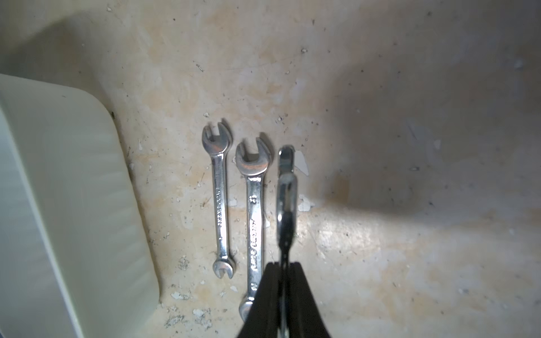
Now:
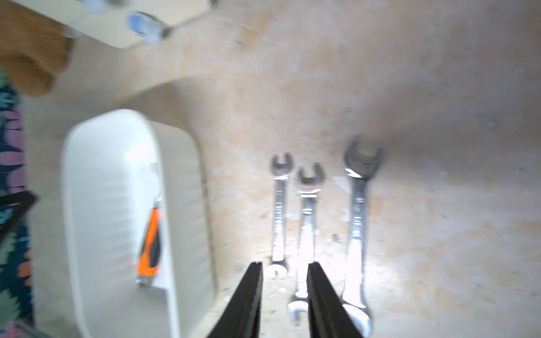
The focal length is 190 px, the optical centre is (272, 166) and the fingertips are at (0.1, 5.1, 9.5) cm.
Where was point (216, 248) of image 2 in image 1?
[156, 241]
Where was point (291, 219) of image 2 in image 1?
[236, 208]
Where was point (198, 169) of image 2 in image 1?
[117, 145]
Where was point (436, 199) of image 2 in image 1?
[421, 181]
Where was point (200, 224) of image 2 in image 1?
[127, 216]
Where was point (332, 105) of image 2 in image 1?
[279, 43]
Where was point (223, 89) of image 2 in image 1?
[132, 28]
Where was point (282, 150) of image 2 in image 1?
[218, 116]
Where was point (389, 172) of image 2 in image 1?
[359, 144]
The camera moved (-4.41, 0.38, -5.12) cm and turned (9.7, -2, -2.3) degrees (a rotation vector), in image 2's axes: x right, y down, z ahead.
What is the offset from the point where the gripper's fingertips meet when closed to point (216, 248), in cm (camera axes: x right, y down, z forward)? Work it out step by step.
In image 1: (156, 241)
Lens distortion: small
Corrected for the turn = (156, 241) rotated by (-9.7, 2, 2.3) degrees = (152, 274)
Disparity in x = 152 − 216 = -64 px
Pixels from centre = 152 − 272 = -120 px
Depth = (focal length × move right − pixels from centre × move ahead) ÷ disparity = (190 × (-4.41) − (-120) × (-5.12)) ÷ (-64) = (-837.9 − 614.4) ÷ (-64) = -1452.3 ÷ (-64) = 22.7 cm
Right of the camera ≈ -6.7 cm
Down from the camera ≈ 9.2 cm
Offset = (right, down, depth) − fingertips = (-6.7, 9.2, 22.7) − (0.1, 5.1, 9.5) = (-6.8, 4.1, 13.2) cm
If I closed now, would that point be between the fingertips? no
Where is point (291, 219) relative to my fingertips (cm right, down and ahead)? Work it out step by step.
In image 1: (236, 208)
Lens distortion: small
Corrected for the turn = (236, 208) rotated by (-9.7, 2, 2.3) degrees = (239, 242)
Disparity in x = 239 − 291 = -52 px
Pixels from centre = 239 − 272 = -33 px
Depth = (focal length × move right − pixels from centre × move ahead) ÷ disparity = (190 × (-4.41) − (-33) × (-5.12)) ÷ (-52) = (-837.9 − 168.96) ÷ (-52) = -1006.86 ÷ (-52) = 19.4 cm
Right of the camera ≈ 1.9 cm
Down from the camera ≈ 5.0 cm
Offset = (right, down, depth) − fingertips = (1.9, 5.0, 19.4) − (0.1, 5.1, 9.5) = (1.8, -0.1, 9.9) cm
If I closed now, would that point be between the fingertips? no
